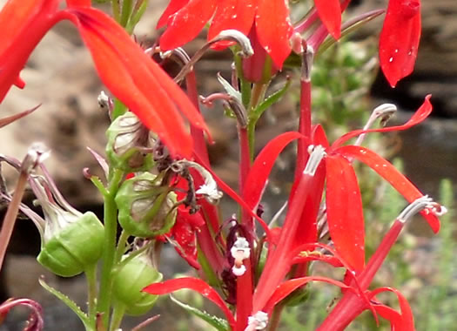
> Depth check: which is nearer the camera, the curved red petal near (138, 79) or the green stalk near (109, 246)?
the curved red petal
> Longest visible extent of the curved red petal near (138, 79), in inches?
0.8 in
